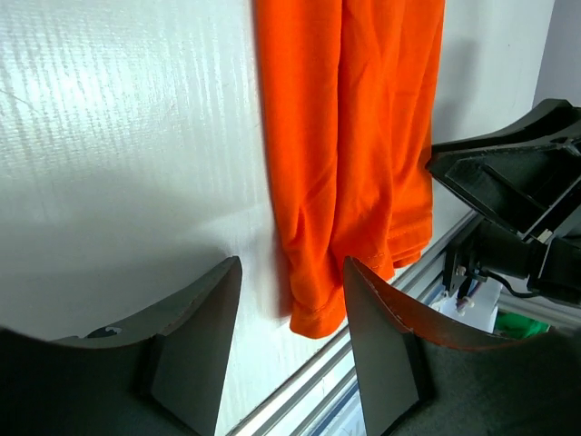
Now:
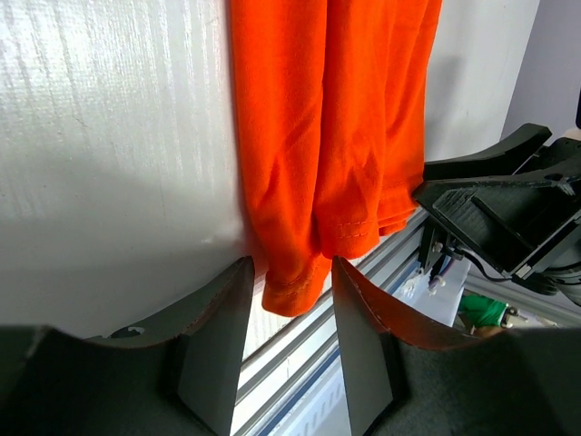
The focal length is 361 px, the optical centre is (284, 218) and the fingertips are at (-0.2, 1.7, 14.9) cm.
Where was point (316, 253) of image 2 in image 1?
[338, 286]
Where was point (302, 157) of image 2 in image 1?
[321, 208]
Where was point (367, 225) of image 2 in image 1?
[377, 259]
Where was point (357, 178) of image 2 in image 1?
[366, 221]
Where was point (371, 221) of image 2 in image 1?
[382, 255]
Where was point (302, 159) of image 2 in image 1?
[321, 209]
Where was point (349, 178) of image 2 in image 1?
[360, 221]
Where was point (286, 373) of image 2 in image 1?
[322, 392]
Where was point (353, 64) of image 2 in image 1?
[361, 133]
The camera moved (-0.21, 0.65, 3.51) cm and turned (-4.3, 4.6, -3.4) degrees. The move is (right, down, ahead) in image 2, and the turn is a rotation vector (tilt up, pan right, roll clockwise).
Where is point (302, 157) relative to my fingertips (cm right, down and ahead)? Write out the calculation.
In image 1: (321, 208)
Lens distortion: small
Corrected for the turn = (321, 208) rotated by (4.3, -4.6, 3.4) degrees = (293, 182)
Parallax in y = 182 − 157 = 25 px
Pixels from centre = 182 − 218 = -36 px
Depth = (focal length × move down − pixels from centre × move ahead) / parallax = (361 × 0.65 − (-36) × 3.51) / 25 = (234.65 − (-126.36)) / 25 = 361.01 / 25 = 14.4 cm
Right of the camera = (x − centre x) × depth / focal length = (302 − 284) × 14.4 / 361 = 0.7 cm
Down from the camera = (y − centre y) × depth / focal length = (157 − 218) × 14.4 / 361 = -2.4 cm
From the fingertips = (right, down, depth) − fingertips = (0.7, -2.4, 14.4) − (-0.2, 1.7, 14.9) = (0.9, -4.1, -0.5) cm
Between the fingers? no
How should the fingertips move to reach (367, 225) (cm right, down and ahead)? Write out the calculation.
In image 1: (377, 259)
Lens distortion: small, but the parallax is too slight for a reliable depth
Depth ≈ 16.5 cm
Right of the camera = (x − centre x) × depth / focal length = (367 − 284) × 16.5 / 361 = 3.8 cm
Down from the camera = (y − centre y) × depth / focal length = (225 − 218) × 16.5 / 361 = 0.3 cm
From the fingertips = (right, down, depth) − fingertips = (3.8, 0.3, 16.5) − (-0.2, 1.7, 14.9) = (4.0, -1.4, 1.6) cm
Between the fingers? no
